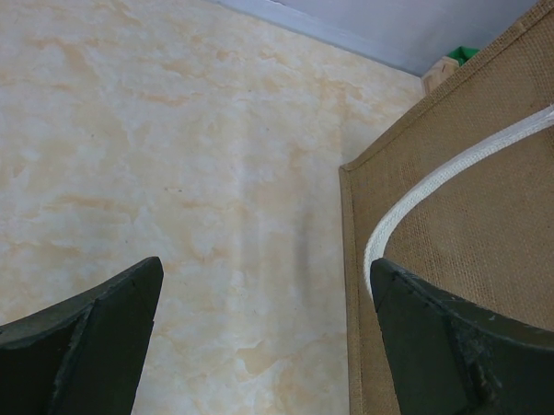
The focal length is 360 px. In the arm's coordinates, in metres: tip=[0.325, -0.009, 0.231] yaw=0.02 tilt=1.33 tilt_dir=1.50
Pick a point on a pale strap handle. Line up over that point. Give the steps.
Pale strap handle: pixel (540, 120)
Going straight down, the gripper lands at: (193, 336)
Offset right in the picture ≈ 0.163 m
Offset up in the picture ≈ 0.100 m
Picture right, in the arm's axes = (cos(yaw), sin(yaw)) = (cos(0.02), sin(0.02)) = (1.000, 0.020)
Picture up, in the arm's axes = (-sin(yaw), cos(yaw)) = (-0.020, 1.000)
Move = offset right × picture right + offset up × picture up = 0.163 × (1.000, 0.020) + 0.100 × (-0.020, 1.000) = (0.161, 0.103) m
New position = tip + move = (0.325, -0.009) + (0.161, 0.103) = (0.486, 0.094) m
Length of the move = √(0.161² + 0.103²) = 0.191 m
Lined up to begin with (within 0.02 m)? 0.191 ≥ 0.02, so no
